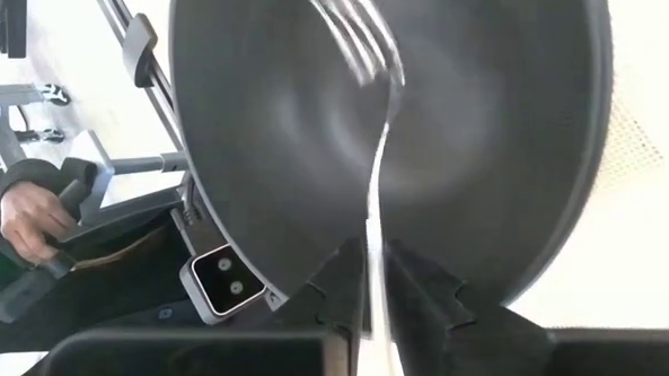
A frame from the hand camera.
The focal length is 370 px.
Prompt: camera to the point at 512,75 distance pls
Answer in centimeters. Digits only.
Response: 11.8

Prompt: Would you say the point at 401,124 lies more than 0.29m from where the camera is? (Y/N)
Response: N

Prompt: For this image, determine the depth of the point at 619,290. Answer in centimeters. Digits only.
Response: 13.3

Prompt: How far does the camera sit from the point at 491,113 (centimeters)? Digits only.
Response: 12.9

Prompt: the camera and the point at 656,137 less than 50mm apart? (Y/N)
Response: N

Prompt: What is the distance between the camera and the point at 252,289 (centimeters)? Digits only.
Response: 25.6

